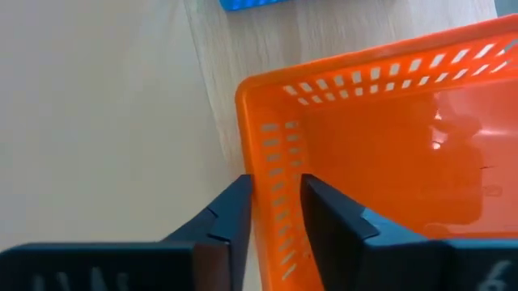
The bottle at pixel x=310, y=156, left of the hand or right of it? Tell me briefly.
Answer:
I can't tell, because I don't see any bottle.
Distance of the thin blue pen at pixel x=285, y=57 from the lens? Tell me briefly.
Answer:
I don't see a thin blue pen.
